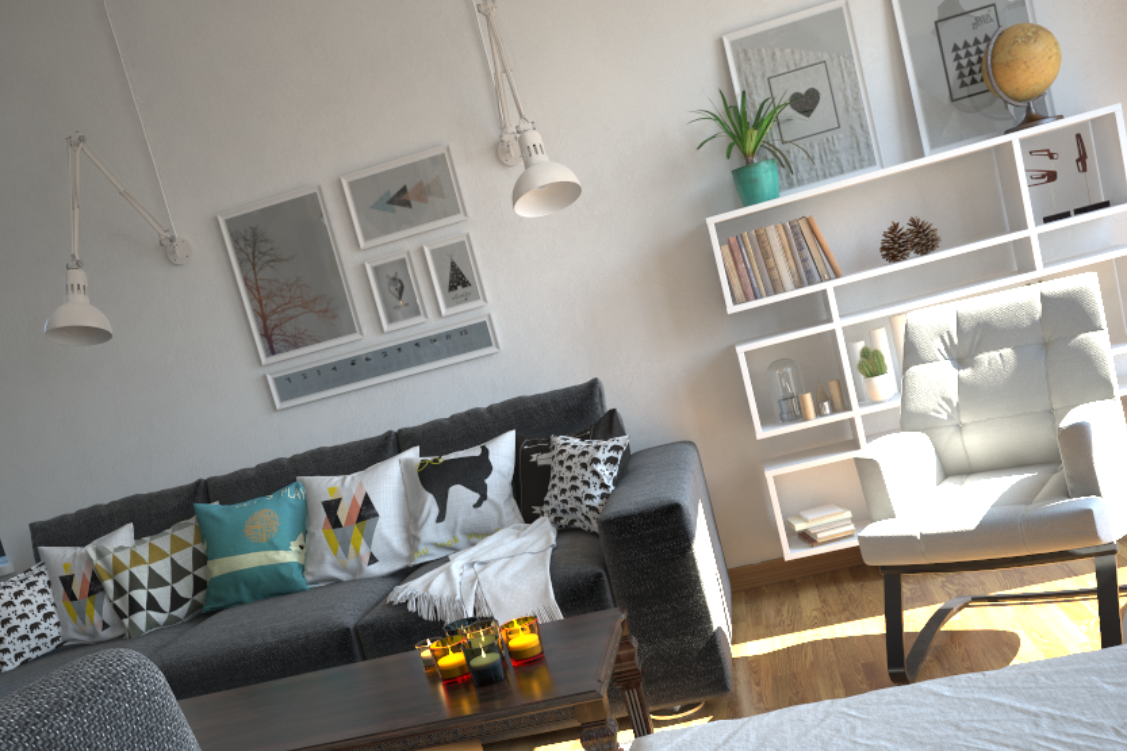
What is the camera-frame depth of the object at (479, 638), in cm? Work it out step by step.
Edge pixels: (491, 617), (469, 664)
Physical size across the view ≈ 10.7 cm
Apparent size = sqrt((491 - 469)^2 + (664 - 617)^2) = 52 px
Focal length ≈ 1200 px
Depth = focal length * physical size / apparent size = 1200 * 10.7 / 52 = 246.9 cm
